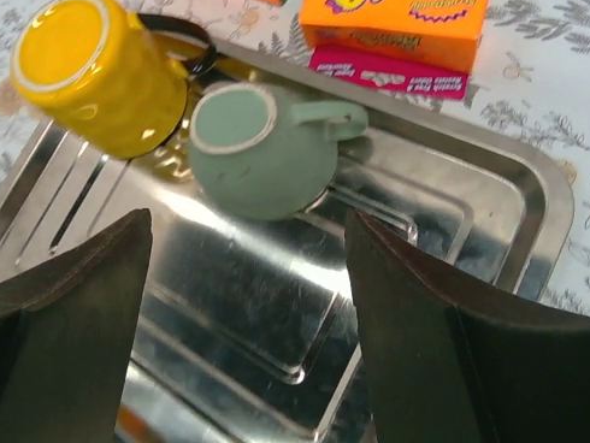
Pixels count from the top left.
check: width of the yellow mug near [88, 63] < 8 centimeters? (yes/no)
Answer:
No
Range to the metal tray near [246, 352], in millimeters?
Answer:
Approx. 275 millimeters
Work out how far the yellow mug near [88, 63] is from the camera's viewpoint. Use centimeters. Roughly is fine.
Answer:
Approx. 27 centimeters
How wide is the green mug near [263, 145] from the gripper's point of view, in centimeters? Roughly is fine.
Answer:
Approx. 9 centimeters
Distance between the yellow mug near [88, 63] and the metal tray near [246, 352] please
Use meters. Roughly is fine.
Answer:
Approx. 0.19 meters
